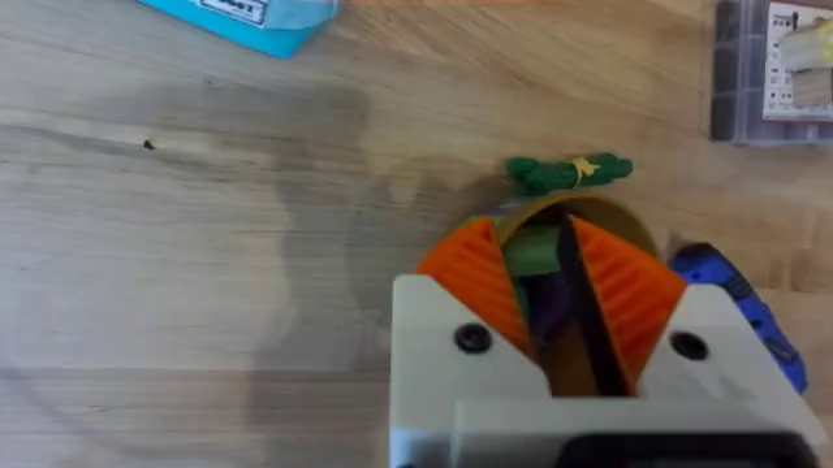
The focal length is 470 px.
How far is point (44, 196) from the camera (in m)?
0.26
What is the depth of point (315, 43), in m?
0.30
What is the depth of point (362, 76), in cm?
31.6
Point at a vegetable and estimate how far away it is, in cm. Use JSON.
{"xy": [566, 169], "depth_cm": 36.0}
